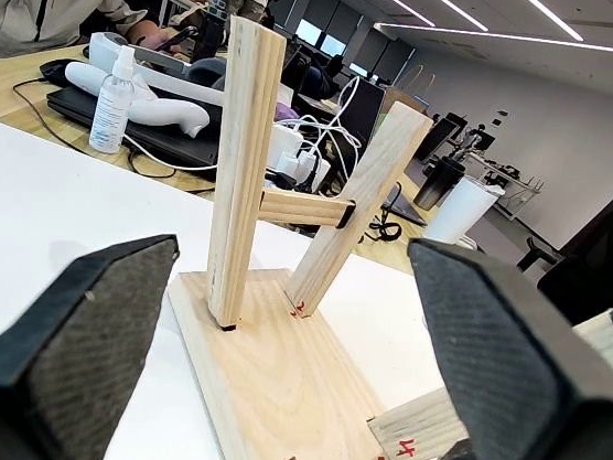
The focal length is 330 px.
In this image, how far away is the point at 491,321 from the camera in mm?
62

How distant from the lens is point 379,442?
241 millimetres

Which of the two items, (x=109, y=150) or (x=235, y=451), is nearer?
(x=235, y=451)

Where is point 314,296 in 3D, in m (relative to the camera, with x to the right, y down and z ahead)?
(0.007, 0.061, 0.305)

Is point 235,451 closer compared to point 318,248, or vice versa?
point 235,451

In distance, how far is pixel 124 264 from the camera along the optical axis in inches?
2.72

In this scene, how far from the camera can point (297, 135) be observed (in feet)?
1.948

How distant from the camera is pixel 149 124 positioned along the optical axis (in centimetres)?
50.5

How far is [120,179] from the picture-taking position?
1.345 ft

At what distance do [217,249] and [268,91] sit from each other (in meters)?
0.101

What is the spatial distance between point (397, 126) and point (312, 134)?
0.402 meters

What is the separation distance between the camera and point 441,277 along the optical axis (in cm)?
8.0

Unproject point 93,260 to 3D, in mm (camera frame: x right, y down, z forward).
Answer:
(-44, 6, 67)

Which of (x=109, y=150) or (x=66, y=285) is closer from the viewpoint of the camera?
(x=66, y=285)

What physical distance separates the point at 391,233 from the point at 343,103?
11.39 inches

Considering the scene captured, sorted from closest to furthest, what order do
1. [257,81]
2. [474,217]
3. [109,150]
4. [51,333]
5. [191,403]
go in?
[51,333] < [257,81] < [191,403] < [109,150] < [474,217]

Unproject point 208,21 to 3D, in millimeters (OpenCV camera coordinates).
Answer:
(-308, -656, 1057)

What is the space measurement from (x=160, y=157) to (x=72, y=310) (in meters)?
0.494

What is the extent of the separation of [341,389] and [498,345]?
233 mm

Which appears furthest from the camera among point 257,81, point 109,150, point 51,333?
point 109,150

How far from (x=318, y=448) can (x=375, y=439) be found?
5.2cm

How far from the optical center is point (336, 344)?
1.004 feet

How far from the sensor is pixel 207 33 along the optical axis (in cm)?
107.4
